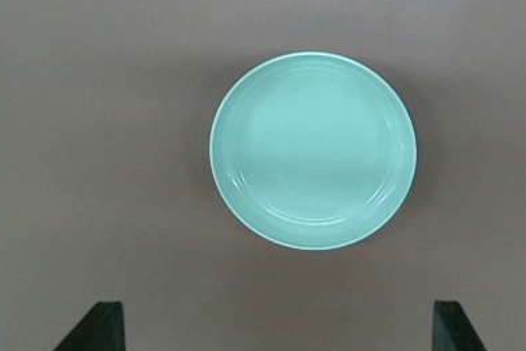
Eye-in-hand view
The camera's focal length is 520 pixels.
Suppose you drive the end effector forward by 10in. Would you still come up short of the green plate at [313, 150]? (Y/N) Y
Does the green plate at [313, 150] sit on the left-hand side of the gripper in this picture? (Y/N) N
